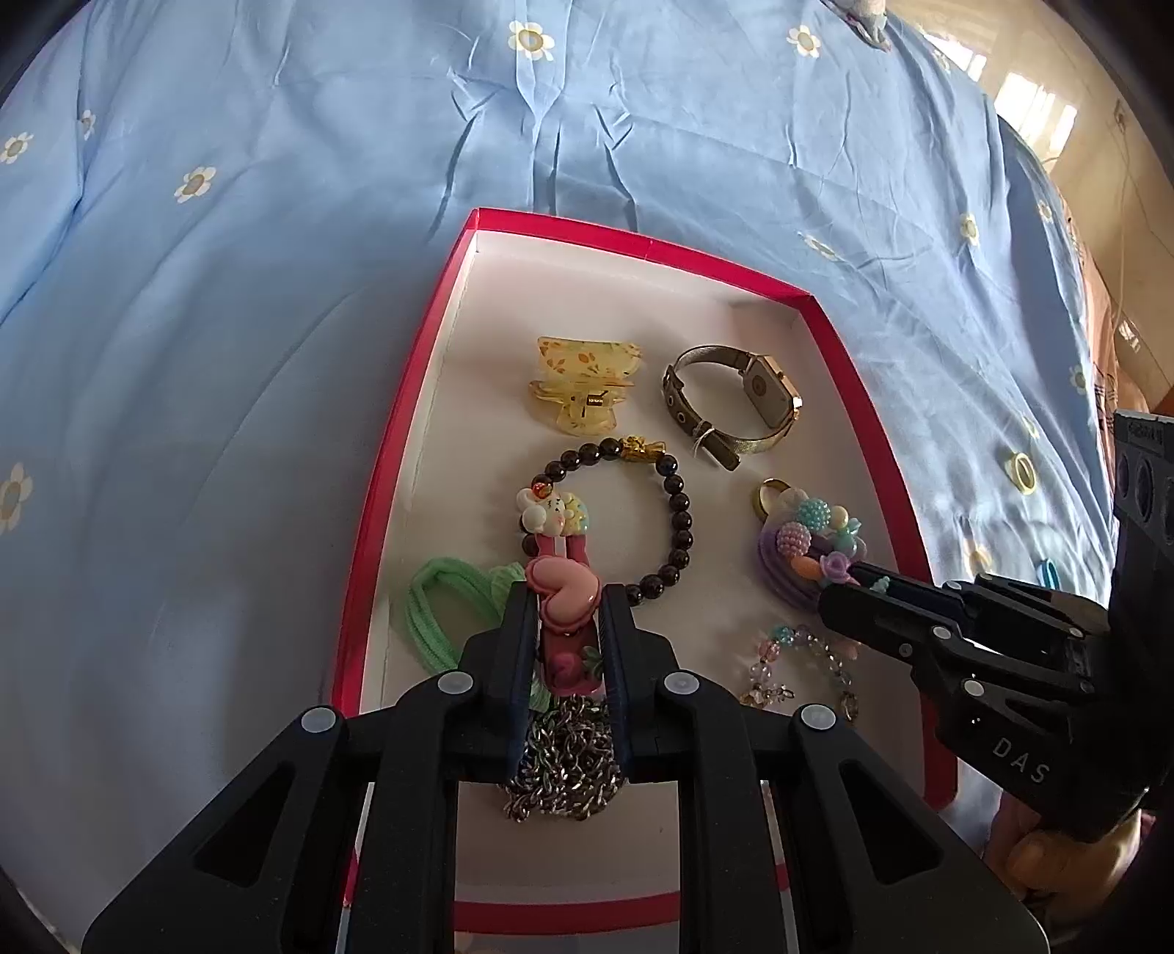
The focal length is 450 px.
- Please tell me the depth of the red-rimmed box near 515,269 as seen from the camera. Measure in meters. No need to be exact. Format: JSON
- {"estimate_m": 0.22}
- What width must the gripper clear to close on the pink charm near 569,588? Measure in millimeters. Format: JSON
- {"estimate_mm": 15}
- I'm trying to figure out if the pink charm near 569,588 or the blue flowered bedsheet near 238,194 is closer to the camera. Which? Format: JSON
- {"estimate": "pink charm"}
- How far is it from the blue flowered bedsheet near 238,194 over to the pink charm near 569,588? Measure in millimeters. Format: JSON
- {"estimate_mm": 396}
